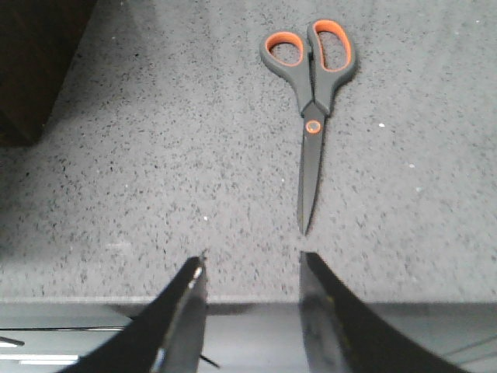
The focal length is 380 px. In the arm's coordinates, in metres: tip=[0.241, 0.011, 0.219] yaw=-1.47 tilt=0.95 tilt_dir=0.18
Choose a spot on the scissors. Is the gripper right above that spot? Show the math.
Scissors: at (311, 102)
Going straight down, the gripper lands at: (277, 347)
Gap right in the picture ≈ 0.038 m
Gap up in the picture ≈ 0.166 m
Picture right, in the arm's axes = (cos(yaw), sin(yaw)) = (cos(-1.47), sin(-1.47)) = (0.101, -0.995)
Picture up, in the arm's axes = (-sin(yaw), cos(yaw)) = (0.995, 0.101)
Move = gap right × picture right + gap up × picture up = 0.038 × (0.101, -0.995) + 0.166 × (0.995, 0.101) = (0.169, -0.021) m
New position = tip + move = (0.241, 0.011) + (0.169, -0.021) = (0.410, -0.010) m
Distance to move = √(0.169² + (-0.021)²) = 0.170 m
Lined up (within 0.02 m)? 0.170 ≥ 0.02, so no
